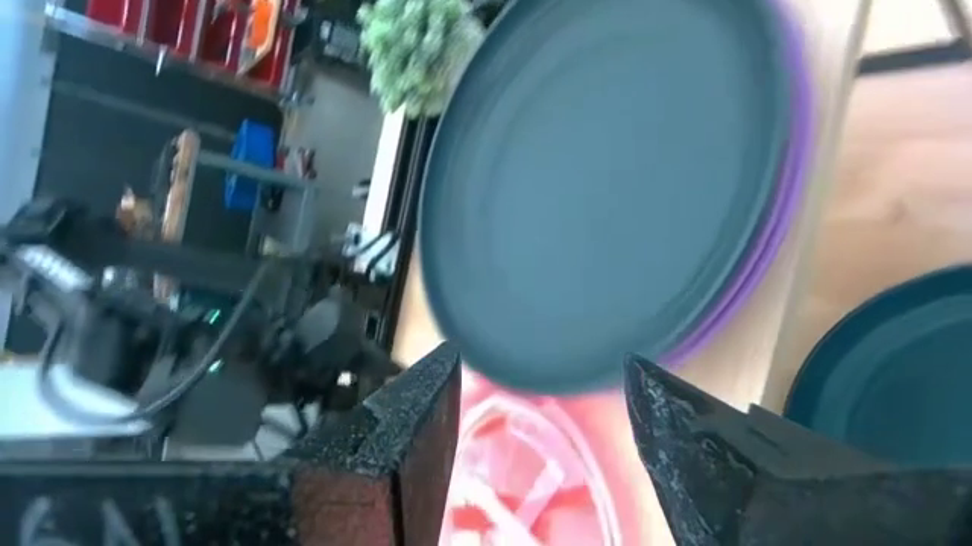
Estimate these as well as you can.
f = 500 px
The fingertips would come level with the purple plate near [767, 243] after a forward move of 4.7 centimeters.
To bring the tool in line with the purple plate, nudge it right.
